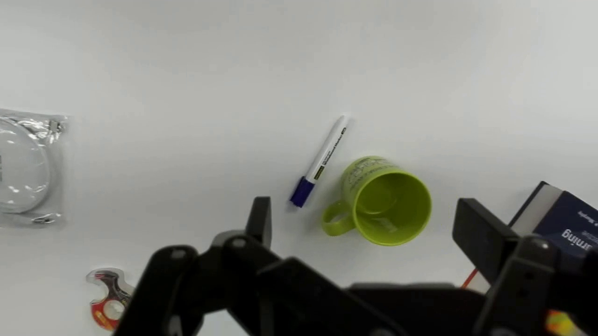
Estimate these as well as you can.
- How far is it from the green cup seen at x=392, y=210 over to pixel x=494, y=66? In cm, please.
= 22.4
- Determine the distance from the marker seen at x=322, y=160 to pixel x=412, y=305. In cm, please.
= 35.1
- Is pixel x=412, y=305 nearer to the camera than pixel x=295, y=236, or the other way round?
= pixel x=412, y=305
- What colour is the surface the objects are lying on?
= White
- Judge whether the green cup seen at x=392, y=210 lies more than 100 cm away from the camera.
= no
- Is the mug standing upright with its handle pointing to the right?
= No, the mug is tipped on its side and its handle points to the left.
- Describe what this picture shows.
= A robot gripper is above a table with a mug lying on its side, a marker, a thick book, a round item in clear plastic packaging and a small shiny curved object.
